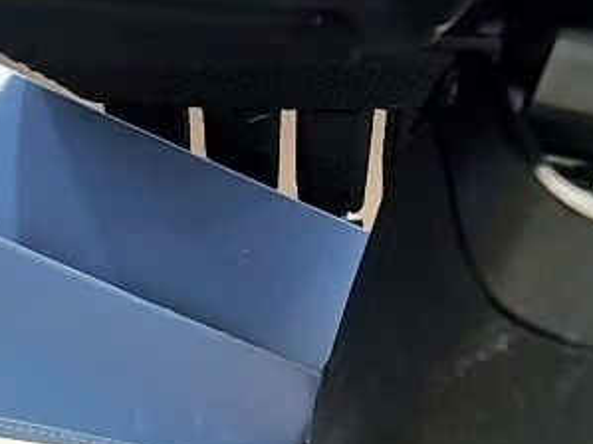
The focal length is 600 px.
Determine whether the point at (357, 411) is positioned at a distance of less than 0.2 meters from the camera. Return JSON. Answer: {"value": true}
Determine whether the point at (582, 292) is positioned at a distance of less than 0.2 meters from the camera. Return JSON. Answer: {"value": true}
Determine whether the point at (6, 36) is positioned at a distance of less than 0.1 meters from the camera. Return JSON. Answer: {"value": true}
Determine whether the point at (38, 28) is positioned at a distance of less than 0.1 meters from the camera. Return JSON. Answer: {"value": true}
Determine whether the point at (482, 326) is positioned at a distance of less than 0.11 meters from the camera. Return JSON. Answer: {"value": true}
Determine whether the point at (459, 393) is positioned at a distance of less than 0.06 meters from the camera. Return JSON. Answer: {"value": false}
